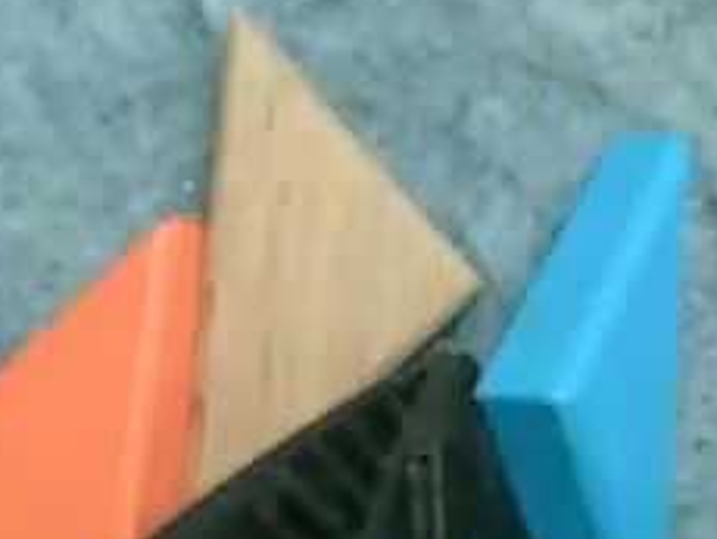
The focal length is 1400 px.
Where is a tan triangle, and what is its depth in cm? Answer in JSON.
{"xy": [335, 278], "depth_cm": 12.2}
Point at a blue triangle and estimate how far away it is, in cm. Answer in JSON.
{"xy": [578, 394], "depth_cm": 10.8}
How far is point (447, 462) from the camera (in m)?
0.111
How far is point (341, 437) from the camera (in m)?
0.111
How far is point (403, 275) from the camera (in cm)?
12.2
